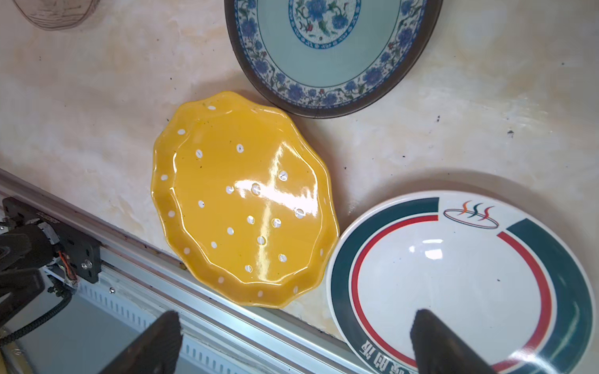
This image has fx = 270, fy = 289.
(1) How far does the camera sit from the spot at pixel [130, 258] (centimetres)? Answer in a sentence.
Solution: From the lens, the spot at pixel [130, 258] is about 36.7 centimetres away.
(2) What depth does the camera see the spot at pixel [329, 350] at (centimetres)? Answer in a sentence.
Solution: The estimated depth of the spot at pixel [329, 350] from the camera is 29.1 centimetres.
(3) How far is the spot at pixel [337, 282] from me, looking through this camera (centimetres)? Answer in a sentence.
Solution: From the viewpoint of this photo, the spot at pixel [337, 282] is 24.3 centimetres away.
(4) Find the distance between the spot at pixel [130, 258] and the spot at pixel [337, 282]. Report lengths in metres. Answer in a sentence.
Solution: The real-world distance between the spot at pixel [130, 258] and the spot at pixel [337, 282] is approximately 0.295 metres.
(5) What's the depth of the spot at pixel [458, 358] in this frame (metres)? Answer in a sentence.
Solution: From where the picture was taken, the spot at pixel [458, 358] is about 0.074 metres away.
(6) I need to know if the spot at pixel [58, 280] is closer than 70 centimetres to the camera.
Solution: Yes
